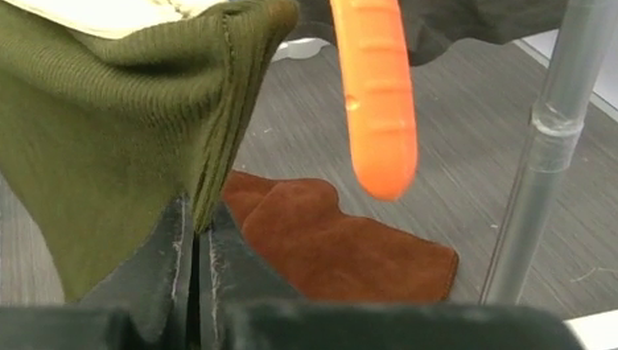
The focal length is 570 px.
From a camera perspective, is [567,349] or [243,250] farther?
[243,250]

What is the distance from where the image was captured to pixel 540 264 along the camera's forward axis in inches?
22.59

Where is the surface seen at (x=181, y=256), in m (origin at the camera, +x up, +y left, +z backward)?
(-0.014, 0.023, -0.099)

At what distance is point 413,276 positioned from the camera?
0.553 m

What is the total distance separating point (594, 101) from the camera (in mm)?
745

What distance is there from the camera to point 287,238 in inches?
20.83

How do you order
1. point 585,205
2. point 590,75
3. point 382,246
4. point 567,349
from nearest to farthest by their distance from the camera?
point 567,349 → point 590,75 → point 382,246 → point 585,205

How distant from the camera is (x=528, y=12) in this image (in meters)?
0.489

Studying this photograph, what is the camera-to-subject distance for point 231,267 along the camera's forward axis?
0.094 metres

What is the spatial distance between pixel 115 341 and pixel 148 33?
9.5 centimetres

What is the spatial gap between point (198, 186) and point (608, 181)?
0.614 meters

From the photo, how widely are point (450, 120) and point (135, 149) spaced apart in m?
0.615

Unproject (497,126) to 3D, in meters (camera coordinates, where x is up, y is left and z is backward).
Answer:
(0.058, -0.213, -0.709)

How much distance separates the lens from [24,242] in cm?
58.3

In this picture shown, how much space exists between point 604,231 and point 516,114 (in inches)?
6.97

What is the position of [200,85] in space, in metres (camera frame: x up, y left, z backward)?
(0.018, 0.023, -0.115)

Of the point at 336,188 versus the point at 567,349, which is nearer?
the point at 567,349

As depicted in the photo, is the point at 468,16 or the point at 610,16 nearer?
the point at 610,16

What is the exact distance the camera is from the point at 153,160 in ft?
0.447

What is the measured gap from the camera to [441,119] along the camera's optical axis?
71.7cm

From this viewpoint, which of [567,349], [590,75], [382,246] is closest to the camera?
[567,349]

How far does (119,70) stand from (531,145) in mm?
264

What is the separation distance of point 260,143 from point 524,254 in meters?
0.367
